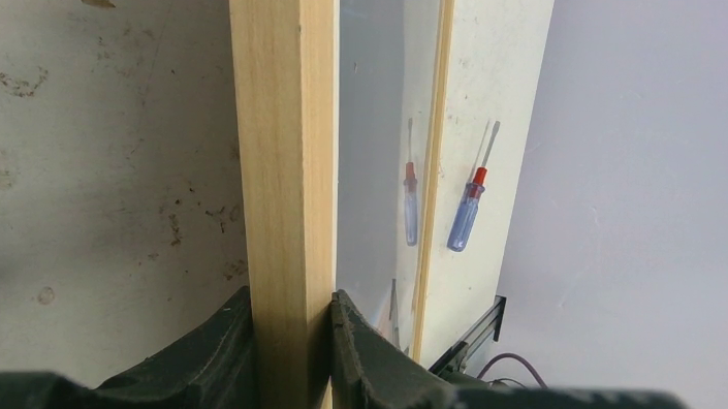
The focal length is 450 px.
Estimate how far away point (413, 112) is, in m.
0.38
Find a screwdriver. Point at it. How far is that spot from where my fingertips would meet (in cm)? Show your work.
Where the fingertips would meet: at (295, 297), depth ≈ 14.9 cm
Screwdriver: at (460, 232), depth ≈ 52.1 cm
Ahead = object depth − fingertip depth = 52.1 − 14.9 = 37.2 cm
Right of the fingertips ≈ 18.0 cm
Down from the fingertips ≈ -3.3 cm
Straight-line distance = √(ahead² + right² + down²) = √(37.2² + 18.0² + (-3.3)²) = 41.5 cm
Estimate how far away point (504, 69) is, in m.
0.54
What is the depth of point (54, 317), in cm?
17.4
